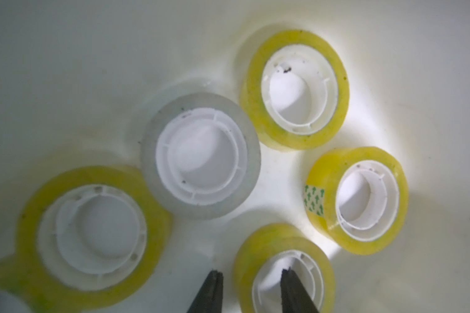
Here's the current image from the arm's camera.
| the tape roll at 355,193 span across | 0.052 meters |
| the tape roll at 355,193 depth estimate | 0.117 meters |
